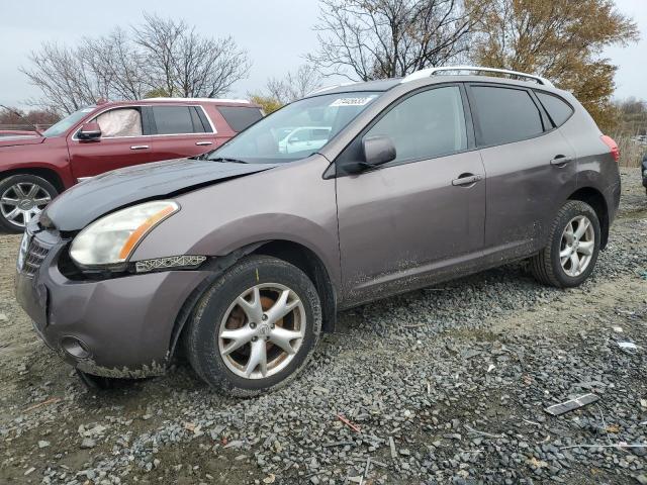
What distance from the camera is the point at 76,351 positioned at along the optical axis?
7.14 ft

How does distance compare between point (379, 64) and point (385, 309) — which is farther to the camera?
point (379, 64)

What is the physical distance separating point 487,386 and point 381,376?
573mm

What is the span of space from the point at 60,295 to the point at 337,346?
5.41 feet

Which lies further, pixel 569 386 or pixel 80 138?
pixel 80 138

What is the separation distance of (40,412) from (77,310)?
0.74 m

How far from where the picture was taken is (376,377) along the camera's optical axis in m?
2.64

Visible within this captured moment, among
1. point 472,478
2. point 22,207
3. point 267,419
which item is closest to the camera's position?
point 472,478

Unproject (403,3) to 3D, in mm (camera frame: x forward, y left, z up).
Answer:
(17297, -2969, 8832)

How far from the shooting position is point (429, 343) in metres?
3.06

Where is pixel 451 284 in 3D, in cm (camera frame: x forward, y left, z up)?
(411, -112, -37)

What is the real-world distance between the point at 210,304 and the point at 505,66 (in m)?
26.9

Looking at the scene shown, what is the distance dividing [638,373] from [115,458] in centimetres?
275

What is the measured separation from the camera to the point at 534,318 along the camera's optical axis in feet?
11.2

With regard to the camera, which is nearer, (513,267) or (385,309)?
(385,309)

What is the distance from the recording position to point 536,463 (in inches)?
76.8

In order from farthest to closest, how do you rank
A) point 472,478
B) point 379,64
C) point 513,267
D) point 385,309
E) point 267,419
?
point 379,64 → point 513,267 → point 385,309 → point 267,419 → point 472,478

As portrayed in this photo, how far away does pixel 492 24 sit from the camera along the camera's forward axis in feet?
78.0

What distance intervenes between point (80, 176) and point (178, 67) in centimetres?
1943

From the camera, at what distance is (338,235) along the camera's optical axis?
2.61m

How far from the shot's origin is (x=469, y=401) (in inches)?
94.8

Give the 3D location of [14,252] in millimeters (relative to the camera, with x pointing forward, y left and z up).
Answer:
(5543, 3656, -114)

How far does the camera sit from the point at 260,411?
2357 mm
